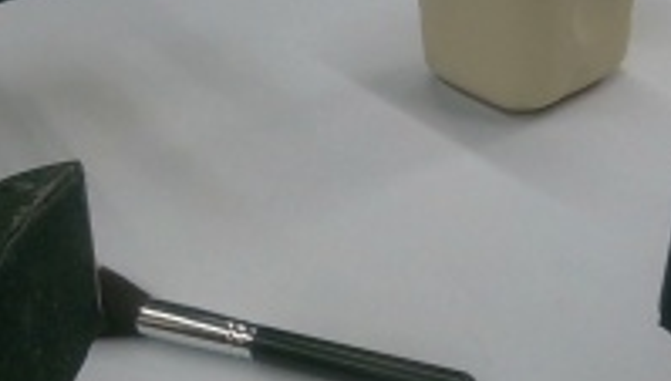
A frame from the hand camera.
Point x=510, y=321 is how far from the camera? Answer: About 24.5cm
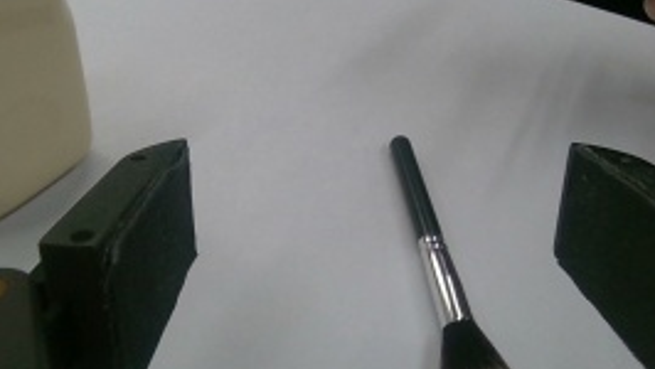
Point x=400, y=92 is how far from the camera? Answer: About 34.5cm
